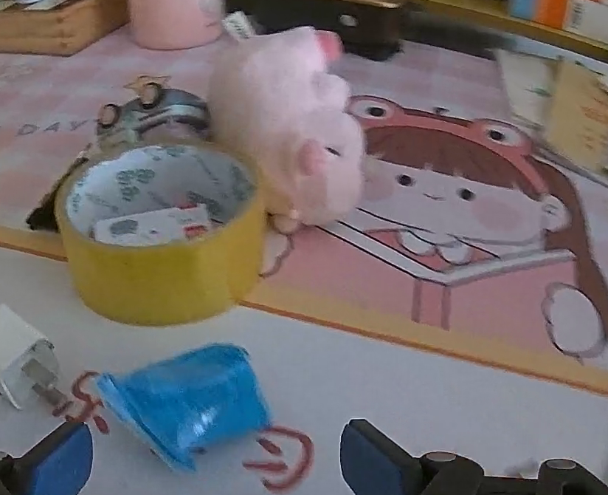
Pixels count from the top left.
How far apart are the surface at [319, 421] and the surface at [268, 330] in real space, point to point (centimetres)? Round it. Format: JSON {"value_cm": 5}
Estimate how far from the lens the surface at [467, 179] is. (in centimetres) Round it. Format: JSON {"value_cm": 32}
Tell me which of the surface at [319, 421] and the surface at [291, 207] is more distant from the lens. Format: JSON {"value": "surface at [291, 207]"}
How far away does the surface at [527, 298] sit from the point where this was shot (centimetres)? Round it. Format: JSON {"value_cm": 25}
